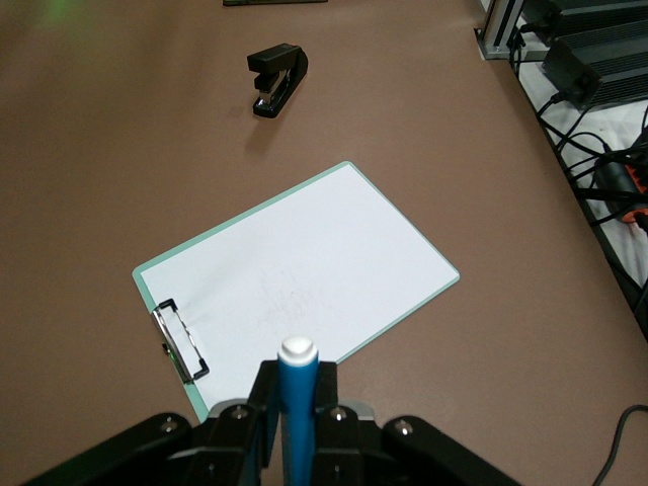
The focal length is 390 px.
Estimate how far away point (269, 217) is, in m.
0.489
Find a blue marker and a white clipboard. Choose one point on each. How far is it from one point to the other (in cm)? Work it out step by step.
Blue marker: pixel (298, 353), depth ≈ 13.8 cm
White clipboard: pixel (325, 263), depth ≈ 45.1 cm
Offset in the image plane ≈ 1.9 cm
Depth offset = 45.1 - 13.8 = 31.3 cm
Distance = √(offset in the image plane² + depth offset²) = √(1.9² + 31.3²) = 31.4 cm
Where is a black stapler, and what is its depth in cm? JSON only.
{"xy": [279, 65], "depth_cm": 56.0}
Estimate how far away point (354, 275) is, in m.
0.443
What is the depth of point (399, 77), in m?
0.644
